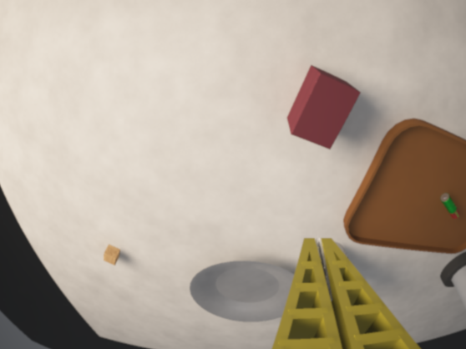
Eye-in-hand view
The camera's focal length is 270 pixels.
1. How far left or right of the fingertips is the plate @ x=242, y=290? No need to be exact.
53 millimeters to the left.
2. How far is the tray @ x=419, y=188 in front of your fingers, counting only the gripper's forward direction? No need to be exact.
Approximately 181 millimeters.
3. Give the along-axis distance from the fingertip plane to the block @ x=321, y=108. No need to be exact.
Approximately 142 millimeters.
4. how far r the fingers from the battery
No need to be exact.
Approximately 312 millimeters.
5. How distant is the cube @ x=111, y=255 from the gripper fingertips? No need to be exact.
Approximately 367 millimeters.
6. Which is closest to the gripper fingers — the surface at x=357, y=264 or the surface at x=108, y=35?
The surface at x=108, y=35.
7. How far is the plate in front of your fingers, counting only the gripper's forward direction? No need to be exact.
Approximately 172 millimeters.
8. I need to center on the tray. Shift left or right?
Right.
